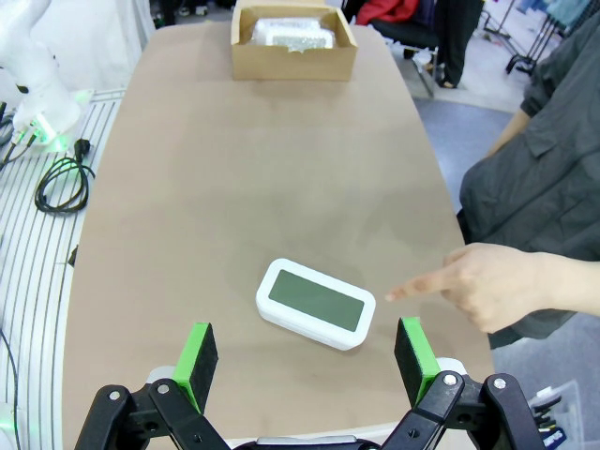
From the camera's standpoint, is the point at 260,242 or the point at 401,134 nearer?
the point at 260,242

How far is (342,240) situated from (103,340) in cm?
36.0

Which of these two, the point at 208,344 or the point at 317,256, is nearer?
the point at 208,344

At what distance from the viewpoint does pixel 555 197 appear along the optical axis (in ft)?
1.423

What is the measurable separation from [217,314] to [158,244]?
13.5cm

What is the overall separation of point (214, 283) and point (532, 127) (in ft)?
1.907

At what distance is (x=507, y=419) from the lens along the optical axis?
70 mm

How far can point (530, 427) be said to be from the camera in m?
0.065

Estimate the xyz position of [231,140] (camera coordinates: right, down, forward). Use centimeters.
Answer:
(-11.7, -15.5, 55.8)

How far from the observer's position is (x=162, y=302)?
417 millimetres

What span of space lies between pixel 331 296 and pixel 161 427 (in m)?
0.319

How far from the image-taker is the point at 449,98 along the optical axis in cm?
217.0

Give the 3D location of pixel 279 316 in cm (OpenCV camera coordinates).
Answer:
(-2.3, 9.7, 38.1)

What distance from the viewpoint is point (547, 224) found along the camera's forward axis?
1.498 ft

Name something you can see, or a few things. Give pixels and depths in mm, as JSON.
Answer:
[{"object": "brown box", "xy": [292, 58], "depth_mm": 600}, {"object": "clock", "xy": [316, 302], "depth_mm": 390}, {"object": "wrapped bundles", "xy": [295, 32], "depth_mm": 620}]

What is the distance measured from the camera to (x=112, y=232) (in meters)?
0.457

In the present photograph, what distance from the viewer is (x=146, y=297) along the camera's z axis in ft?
1.371

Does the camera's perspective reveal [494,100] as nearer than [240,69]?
No
